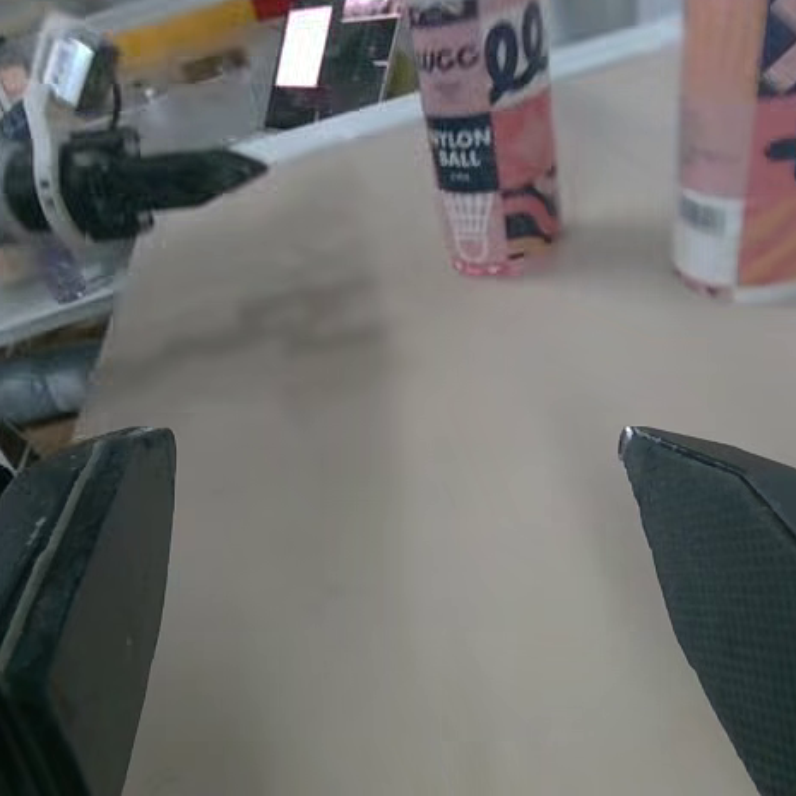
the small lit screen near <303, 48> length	116 mm.
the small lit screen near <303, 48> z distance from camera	934 mm.
